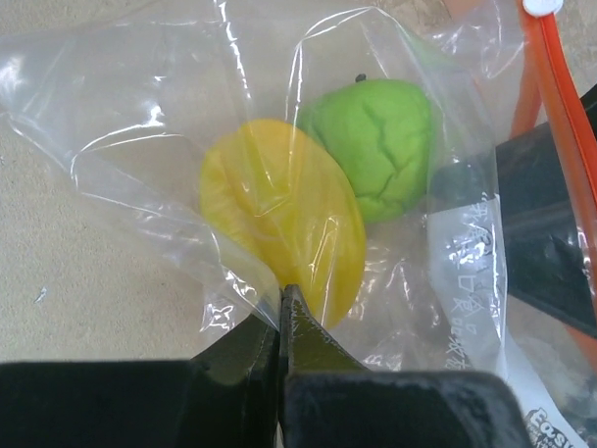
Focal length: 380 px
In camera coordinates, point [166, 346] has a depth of 0.18 metres.
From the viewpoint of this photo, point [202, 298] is 0.18 metres away.
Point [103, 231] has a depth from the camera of 0.17 metres.
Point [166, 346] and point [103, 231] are 0.06 metres apart.
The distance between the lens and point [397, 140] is 0.16 metres.
